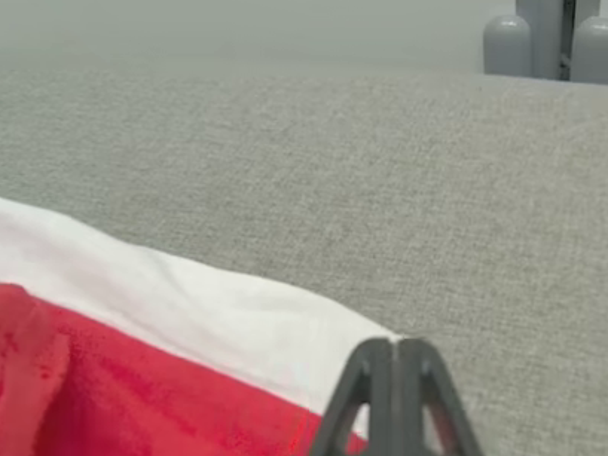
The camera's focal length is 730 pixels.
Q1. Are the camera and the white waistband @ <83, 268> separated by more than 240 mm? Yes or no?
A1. no

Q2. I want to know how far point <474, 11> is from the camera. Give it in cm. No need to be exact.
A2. About 59 cm from the camera.

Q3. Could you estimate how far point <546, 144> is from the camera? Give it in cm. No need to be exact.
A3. Its depth is about 27 cm.

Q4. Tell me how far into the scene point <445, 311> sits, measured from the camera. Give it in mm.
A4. 209 mm, roughly.

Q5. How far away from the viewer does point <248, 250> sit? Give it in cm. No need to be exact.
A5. Around 25 cm.

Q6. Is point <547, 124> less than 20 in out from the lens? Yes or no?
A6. yes

